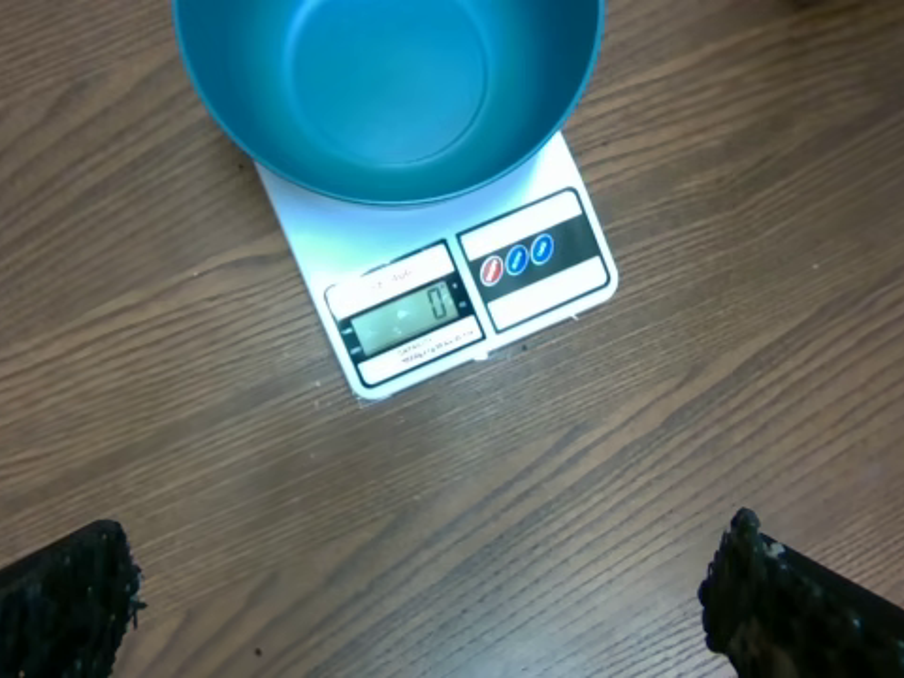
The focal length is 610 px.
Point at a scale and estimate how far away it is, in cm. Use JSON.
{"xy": [441, 279], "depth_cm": 31.3}
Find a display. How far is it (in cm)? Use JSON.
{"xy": [407, 317], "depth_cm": 31.2}
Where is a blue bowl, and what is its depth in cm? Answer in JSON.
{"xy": [390, 100], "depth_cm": 31.0}
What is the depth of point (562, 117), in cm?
23.7
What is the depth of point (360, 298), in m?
0.309
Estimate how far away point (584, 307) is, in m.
0.324
